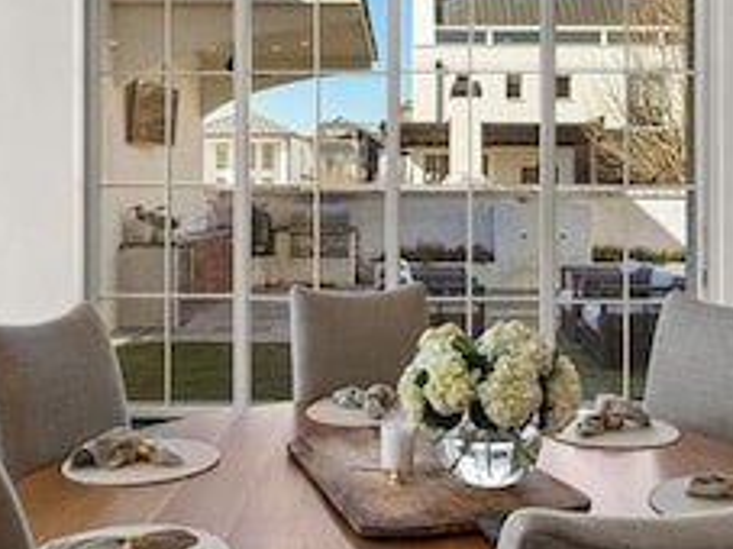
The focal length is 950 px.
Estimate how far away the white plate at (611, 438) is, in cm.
216.4
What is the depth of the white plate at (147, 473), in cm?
194.3
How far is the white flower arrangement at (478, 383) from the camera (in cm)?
167.2
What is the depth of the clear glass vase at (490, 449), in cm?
173.4
